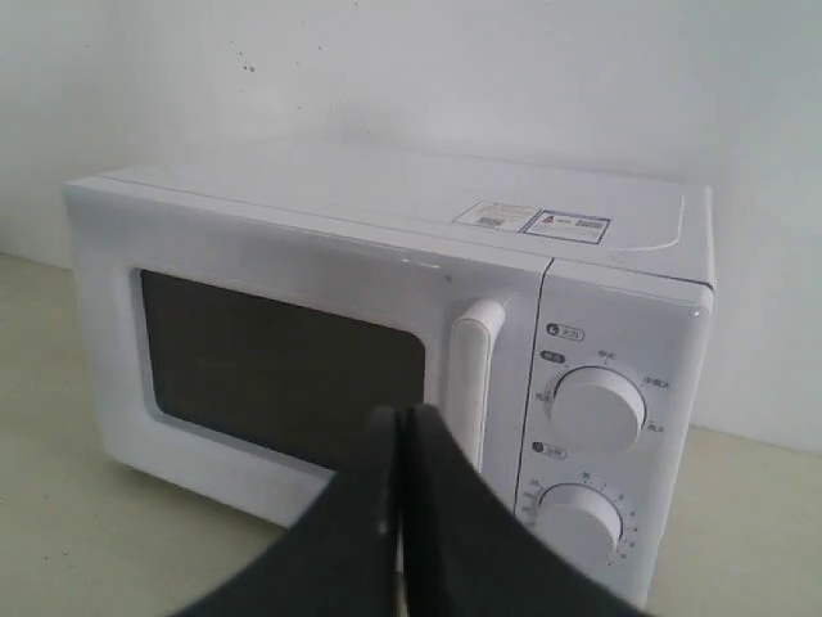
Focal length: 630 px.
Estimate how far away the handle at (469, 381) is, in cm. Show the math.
Real size ≈ 2.2 cm
Edges: (447, 378), (488, 385)
Size in the image = √((488 - 447)² + (385 - 378)²) = 42 px
Distance = focal length × real size / size in the image = 630 × 2.2 / 42 = 33.0 cm
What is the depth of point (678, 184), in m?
0.547
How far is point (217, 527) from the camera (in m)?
0.508
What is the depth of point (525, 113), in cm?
60.1
